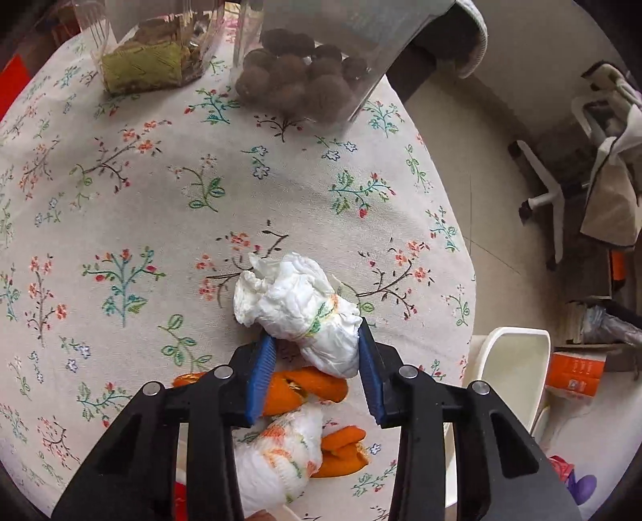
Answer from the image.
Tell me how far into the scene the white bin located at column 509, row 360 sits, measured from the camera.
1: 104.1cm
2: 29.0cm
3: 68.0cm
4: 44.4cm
2

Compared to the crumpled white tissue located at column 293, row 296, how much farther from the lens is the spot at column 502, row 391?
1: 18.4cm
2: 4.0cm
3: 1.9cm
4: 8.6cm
1

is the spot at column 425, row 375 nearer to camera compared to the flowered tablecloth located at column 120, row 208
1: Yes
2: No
1

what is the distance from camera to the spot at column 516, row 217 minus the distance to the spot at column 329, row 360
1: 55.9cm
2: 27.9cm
1

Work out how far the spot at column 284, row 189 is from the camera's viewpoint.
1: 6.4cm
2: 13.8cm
2

